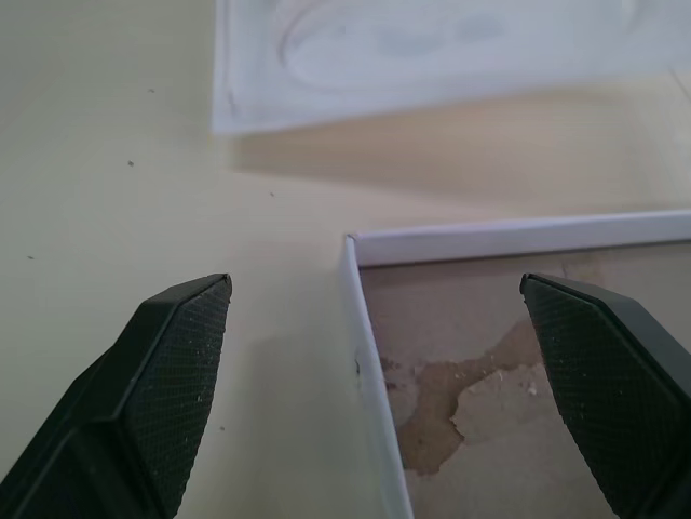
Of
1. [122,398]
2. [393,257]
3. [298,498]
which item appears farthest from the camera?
[393,257]

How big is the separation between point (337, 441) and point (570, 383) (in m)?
0.062

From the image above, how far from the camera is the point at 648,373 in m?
0.061

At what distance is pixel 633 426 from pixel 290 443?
77mm

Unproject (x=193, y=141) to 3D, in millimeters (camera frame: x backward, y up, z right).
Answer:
(-156, 43, -54)

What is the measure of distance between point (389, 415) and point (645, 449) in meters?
0.066

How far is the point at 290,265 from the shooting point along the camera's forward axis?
13.6cm

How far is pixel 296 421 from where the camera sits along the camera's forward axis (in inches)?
4.46

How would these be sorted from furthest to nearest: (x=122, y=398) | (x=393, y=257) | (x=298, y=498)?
(x=393, y=257)
(x=298, y=498)
(x=122, y=398)

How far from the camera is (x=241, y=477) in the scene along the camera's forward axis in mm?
100

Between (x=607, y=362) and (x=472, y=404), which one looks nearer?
(x=607, y=362)

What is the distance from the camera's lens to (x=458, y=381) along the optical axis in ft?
0.427

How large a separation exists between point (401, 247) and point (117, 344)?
93 millimetres

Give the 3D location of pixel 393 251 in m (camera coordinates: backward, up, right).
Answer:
(-0.140, 0.002, 0.017)

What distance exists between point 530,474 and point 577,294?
0.220ft

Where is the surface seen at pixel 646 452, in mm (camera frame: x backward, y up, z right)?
(-61, -28, 44)

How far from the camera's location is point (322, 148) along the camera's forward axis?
0.164 m

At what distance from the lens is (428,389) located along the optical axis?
12.7 centimetres

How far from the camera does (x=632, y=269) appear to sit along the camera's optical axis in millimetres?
163

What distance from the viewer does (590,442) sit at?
2.91 inches

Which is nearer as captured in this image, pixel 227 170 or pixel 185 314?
pixel 185 314

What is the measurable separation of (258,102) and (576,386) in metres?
0.146

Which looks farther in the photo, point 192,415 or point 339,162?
point 339,162
